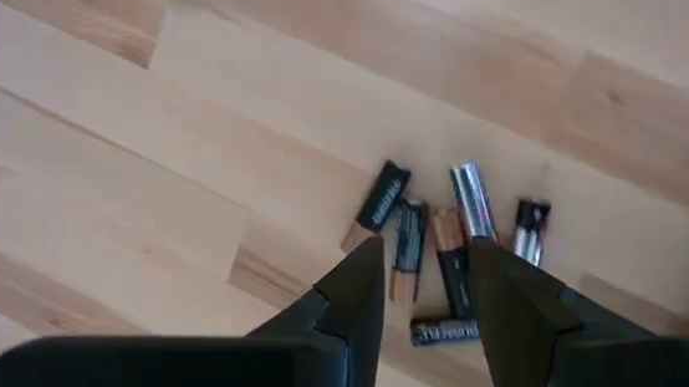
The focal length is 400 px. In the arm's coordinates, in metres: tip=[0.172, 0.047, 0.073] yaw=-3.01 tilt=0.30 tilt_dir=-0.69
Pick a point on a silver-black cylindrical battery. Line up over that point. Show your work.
Silver-black cylindrical battery: at (468, 178)
Where the gripper would land: (444, 203)
Offset right in the image: about 0.011 m
Offset up in the image: about 0.014 m
Image right, in the arm's axes = (cos(yaw), sin(yaw)) = (cos(-3.01), sin(-3.01)) = (-0.991, -0.131)
Image up, in the arm's axes = (-sin(yaw), cos(yaw)) = (0.131, -0.991)
Move = offset right * image right + offset up * image up = 0.011 * (-0.991, -0.131) + 0.014 * (0.131, -0.991) = (-0.009, -0.015) m
Target = tip + move = (0.172, 0.047) + (-0.009, -0.015) = (0.163, 0.032) m
Distance to move = sqrt((-0.009)^2 + (-0.015)^2) = 0.017 m
Already lined up (within 0.02 m)? 0.017 < 0.02, so yes
